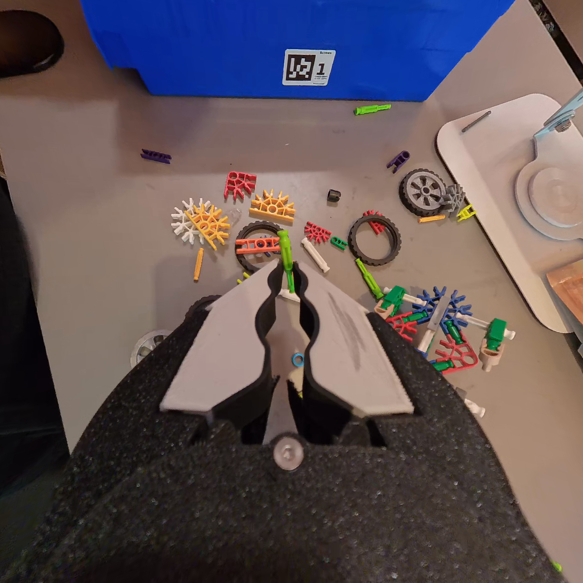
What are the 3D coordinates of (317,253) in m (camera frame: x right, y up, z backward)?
(0.022, 0.032, -0.211)

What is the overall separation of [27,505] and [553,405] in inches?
33.75

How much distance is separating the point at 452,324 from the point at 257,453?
0.177 metres

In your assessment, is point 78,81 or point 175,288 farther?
point 78,81

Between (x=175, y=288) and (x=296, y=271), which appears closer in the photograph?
(x=296, y=271)

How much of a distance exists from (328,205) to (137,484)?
220 mm

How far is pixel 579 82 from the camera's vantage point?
307mm

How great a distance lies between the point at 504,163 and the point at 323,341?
30.2cm

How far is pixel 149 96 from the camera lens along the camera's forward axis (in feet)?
0.731

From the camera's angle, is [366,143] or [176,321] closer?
[176,321]

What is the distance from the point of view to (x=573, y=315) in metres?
0.225

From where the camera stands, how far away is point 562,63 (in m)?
0.297

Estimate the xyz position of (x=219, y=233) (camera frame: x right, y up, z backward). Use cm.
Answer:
(-5.5, 4.4, -19.5)

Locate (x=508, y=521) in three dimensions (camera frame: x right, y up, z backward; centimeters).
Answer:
(3.9, -4.1, -4.6)

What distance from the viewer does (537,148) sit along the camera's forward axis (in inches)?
10.15

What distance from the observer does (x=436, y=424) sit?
0.061 metres

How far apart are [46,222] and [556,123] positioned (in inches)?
17.97

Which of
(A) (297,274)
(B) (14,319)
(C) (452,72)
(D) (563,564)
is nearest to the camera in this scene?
(A) (297,274)

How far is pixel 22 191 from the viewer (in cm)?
19.3

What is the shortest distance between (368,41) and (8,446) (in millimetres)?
510

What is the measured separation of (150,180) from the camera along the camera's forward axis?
209 millimetres

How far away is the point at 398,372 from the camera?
0.241 ft

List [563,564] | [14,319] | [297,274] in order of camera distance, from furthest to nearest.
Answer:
1. [563,564]
2. [14,319]
3. [297,274]
